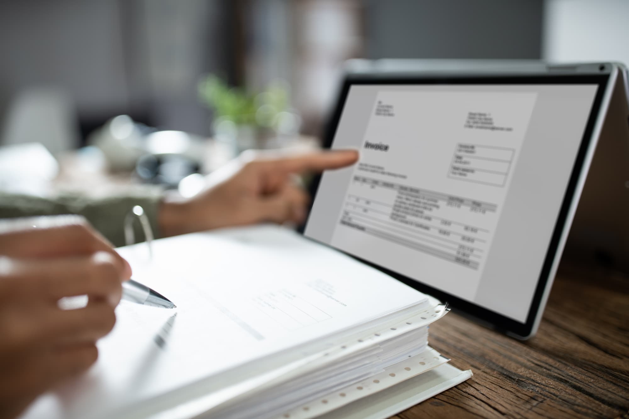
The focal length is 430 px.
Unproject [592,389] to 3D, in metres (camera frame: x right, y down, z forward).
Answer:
(0.22, 0.15, 0.35)

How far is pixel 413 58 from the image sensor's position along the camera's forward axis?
4.04 metres

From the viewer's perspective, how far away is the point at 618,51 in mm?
2203

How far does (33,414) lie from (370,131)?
1.49 feet

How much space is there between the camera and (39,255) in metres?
0.30

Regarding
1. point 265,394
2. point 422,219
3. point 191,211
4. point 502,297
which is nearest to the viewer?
point 265,394

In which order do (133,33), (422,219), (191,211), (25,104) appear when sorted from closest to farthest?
1. (422,219)
2. (191,211)
3. (25,104)
4. (133,33)

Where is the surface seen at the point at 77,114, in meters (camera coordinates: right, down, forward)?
(-2.12, -0.85, 3.84)

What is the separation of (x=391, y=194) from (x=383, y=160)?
5 cm

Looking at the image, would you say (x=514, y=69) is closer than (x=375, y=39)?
Yes

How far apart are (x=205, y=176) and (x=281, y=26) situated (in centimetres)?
367

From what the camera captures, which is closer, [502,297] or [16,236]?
[16,236]

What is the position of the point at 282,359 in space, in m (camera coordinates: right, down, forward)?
(-0.02, 0.11, 0.30)

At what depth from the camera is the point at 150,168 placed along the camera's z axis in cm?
135

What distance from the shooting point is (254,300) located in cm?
39

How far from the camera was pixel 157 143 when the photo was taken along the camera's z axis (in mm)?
1628

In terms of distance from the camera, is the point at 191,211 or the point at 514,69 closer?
the point at 514,69

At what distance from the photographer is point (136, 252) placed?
514 mm

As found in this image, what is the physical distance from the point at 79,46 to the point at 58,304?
419 cm

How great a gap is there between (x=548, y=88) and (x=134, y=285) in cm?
43

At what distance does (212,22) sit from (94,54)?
4.37 feet

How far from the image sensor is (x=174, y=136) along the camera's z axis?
70.7 inches

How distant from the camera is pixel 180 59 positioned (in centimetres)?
446
